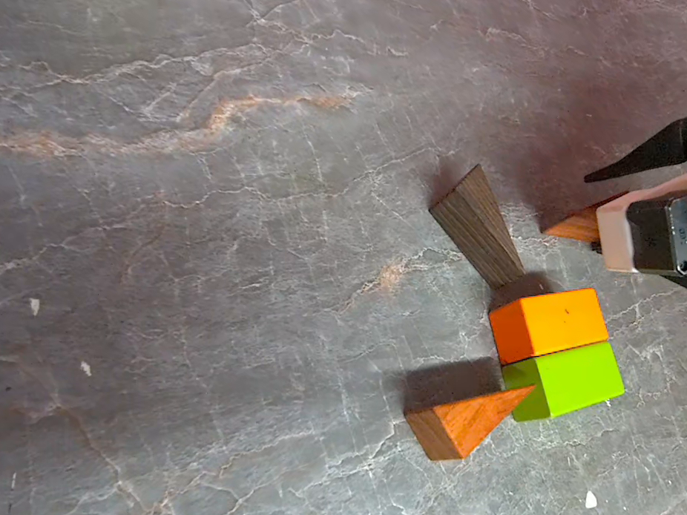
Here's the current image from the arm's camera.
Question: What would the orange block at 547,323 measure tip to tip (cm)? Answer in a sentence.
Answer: Measured end to end, the orange block at 547,323 is approximately 6.6 centimeters.

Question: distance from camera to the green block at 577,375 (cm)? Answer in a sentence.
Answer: Along the camera's viewing axis, the green block at 577,375 is 27.3 centimeters out.

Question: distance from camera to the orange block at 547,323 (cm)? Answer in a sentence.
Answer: The distance from the camera to the orange block at 547,323 is 27.3 centimeters.

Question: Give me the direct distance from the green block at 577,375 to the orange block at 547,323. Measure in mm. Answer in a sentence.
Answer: Going straight from the green block at 577,375 to the orange block at 547,323 covers 31 millimeters.

